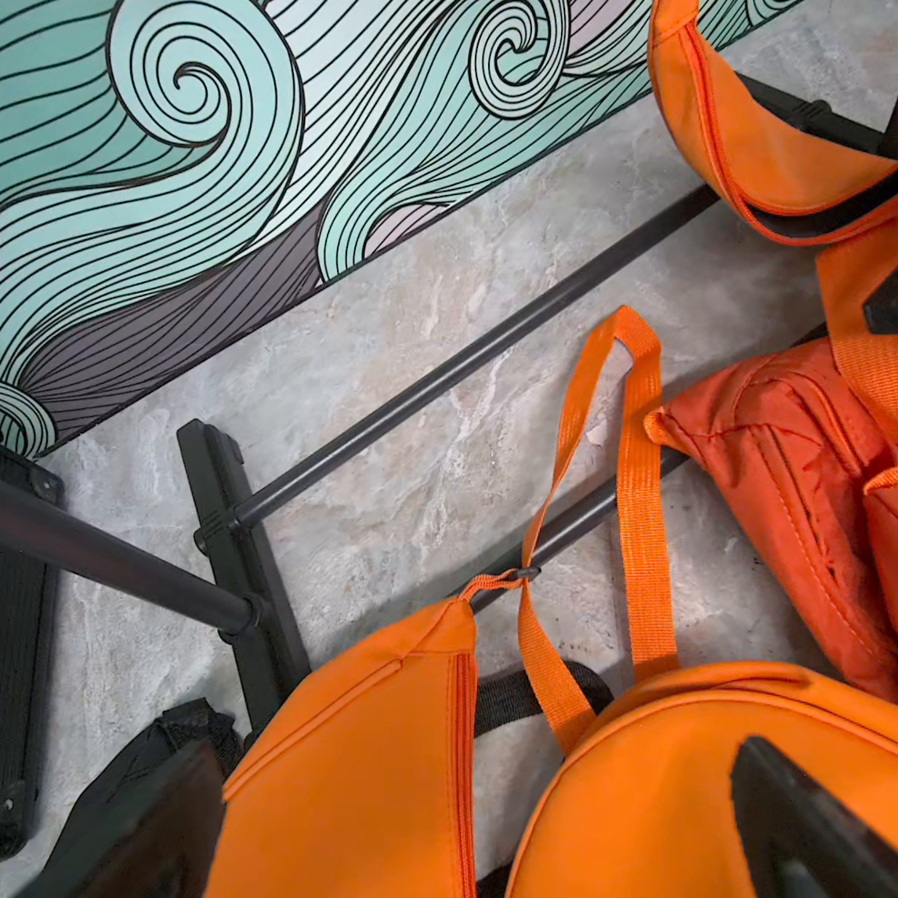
How far into the scene is the bag seen at column 350, row 788, counting from the camera? No need to be exact.
26 cm.
Say whether I should move up or down, in my camera's view, to point at the bag seen at column 350, row 788.
Down.
Left or right of the gripper: the bag seen at column 350, row 788?
Left.
